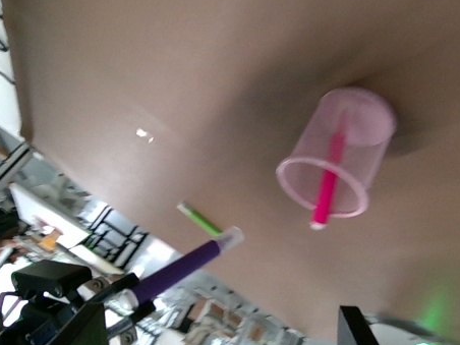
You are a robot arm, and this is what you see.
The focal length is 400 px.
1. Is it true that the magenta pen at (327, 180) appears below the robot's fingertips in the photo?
no
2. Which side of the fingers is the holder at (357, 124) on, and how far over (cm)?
right by 11.3 centimeters
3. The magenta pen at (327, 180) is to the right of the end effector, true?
yes
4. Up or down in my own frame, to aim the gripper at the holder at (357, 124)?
up
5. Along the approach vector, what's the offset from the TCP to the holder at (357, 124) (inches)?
8.7 inches
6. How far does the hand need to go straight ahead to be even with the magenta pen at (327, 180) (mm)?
212 millimeters
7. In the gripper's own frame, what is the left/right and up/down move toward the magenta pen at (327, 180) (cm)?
right by 8.3 centimeters and up by 2.7 centimeters
